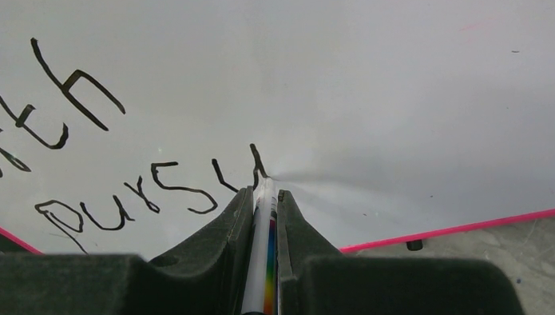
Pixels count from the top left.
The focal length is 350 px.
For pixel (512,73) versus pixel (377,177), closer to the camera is pixel (512,73).
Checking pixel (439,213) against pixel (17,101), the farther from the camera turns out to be pixel (439,213).
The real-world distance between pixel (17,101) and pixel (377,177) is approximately 203 millimeters.
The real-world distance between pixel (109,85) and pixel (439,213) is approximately 206 millimeters.
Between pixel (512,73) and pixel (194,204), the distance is 192 millimeters.
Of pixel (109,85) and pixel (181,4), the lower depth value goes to pixel (181,4).
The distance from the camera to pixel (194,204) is 233 millimeters.
